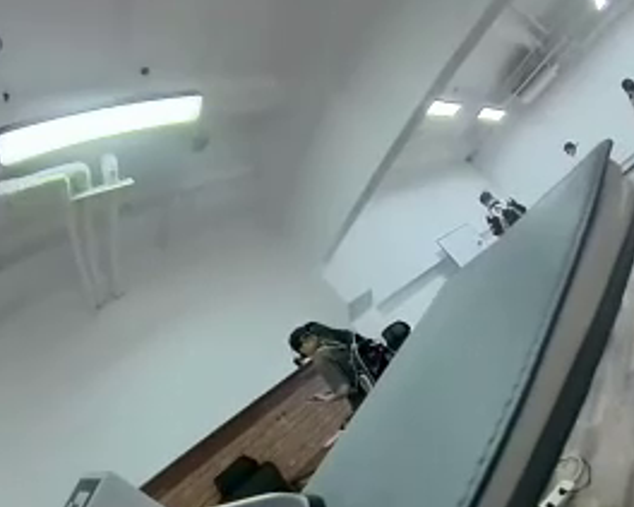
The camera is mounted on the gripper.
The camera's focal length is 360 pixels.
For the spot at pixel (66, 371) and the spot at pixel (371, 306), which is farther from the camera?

From the camera's viewpoint, the farther of the spot at pixel (66, 371) and the spot at pixel (371, 306) is the spot at pixel (371, 306).

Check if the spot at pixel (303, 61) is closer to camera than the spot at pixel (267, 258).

Yes.

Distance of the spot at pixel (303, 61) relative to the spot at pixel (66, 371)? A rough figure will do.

The actual distance between the spot at pixel (66, 371) and the spot at pixel (303, 61) is close to 3.0 m.

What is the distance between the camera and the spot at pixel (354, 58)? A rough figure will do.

Seen from the camera, the spot at pixel (354, 58) lies at a depth of 2.8 m.

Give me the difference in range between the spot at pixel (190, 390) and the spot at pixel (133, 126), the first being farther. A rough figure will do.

Compared with the spot at pixel (133, 126), the spot at pixel (190, 390) is farther from the lens by 0.4 m.

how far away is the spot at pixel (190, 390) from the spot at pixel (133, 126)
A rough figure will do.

The 3D distance between the spot at pixel (133, 126) and the spot at pixel (190, 390) comes to 1.8 m.

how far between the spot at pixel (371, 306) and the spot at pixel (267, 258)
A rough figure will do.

Measured in 3D, the distance from the spot at pixel (371, 306) to the spot at pixel (267, 258) is 1.1 m.

